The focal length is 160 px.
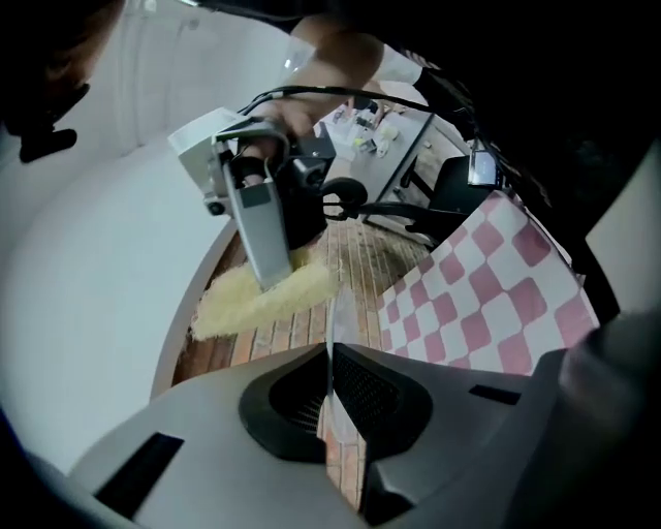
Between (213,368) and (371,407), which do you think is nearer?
(371,407)

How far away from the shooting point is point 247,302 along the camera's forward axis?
0.09 metres

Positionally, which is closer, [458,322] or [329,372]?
[329,372]

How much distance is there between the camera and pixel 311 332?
51.1cm

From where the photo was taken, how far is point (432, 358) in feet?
1.18

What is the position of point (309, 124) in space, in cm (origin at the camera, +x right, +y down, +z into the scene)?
(-2.1, -15.4, 13.5)

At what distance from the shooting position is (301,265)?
0.353ft

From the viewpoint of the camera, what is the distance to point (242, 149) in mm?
96

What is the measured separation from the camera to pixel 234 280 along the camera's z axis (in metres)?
0.10

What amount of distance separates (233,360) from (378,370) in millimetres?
491

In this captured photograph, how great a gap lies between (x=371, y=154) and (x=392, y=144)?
0.942 ft

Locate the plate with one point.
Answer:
[337, 315]

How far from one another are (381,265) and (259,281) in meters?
0.82

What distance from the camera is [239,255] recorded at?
1.926 ft

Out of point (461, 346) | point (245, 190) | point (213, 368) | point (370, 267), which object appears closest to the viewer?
point (245, 190)

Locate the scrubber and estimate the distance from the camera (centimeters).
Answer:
(265,301), 8.9 centimeters

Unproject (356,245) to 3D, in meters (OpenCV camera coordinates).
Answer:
(0.162, -0.114, 0.871)

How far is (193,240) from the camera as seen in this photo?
16.06 inches

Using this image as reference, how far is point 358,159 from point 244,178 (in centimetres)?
157.4
